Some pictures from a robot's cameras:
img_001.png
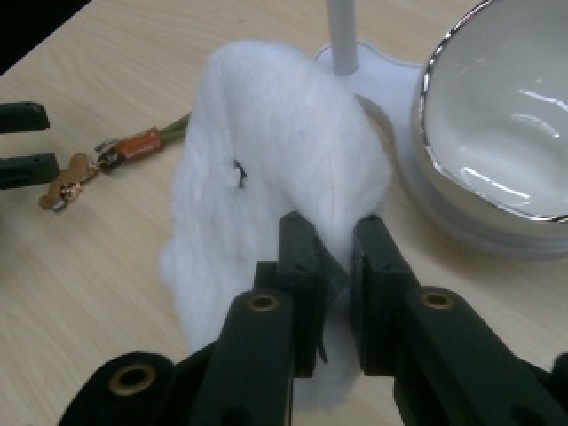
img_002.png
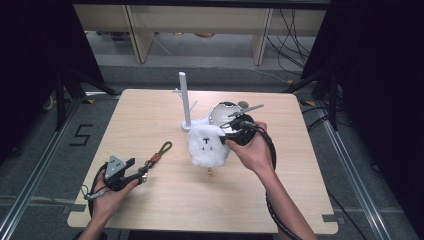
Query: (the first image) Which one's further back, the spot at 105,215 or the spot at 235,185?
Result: spot at 105,215
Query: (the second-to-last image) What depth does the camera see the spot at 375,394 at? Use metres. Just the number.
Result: 0.228
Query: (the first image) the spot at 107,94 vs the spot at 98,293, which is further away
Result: spot at 107,94
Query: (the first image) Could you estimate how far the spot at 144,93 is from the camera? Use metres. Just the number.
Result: 0.362
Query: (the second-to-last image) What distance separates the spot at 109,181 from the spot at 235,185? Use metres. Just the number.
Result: 0.219
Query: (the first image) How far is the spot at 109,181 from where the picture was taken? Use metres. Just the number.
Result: 0.330
